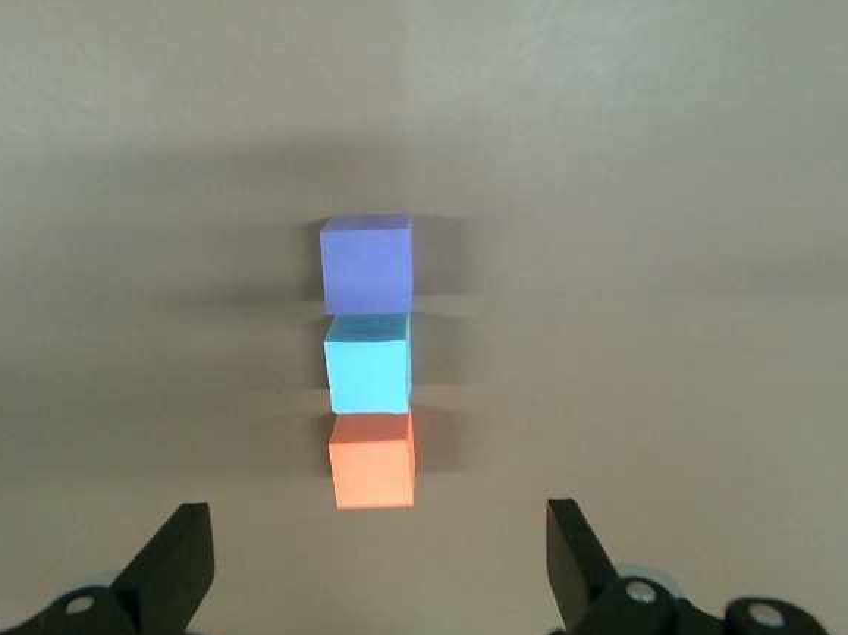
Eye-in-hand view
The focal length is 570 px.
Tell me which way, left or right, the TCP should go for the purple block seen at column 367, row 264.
Left
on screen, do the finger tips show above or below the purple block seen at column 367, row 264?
Below
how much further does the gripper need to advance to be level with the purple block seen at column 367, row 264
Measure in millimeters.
227 millimeters
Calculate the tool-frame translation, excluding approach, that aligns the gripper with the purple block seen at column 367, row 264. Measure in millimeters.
Left 21 millimeters and up 60 millimeters
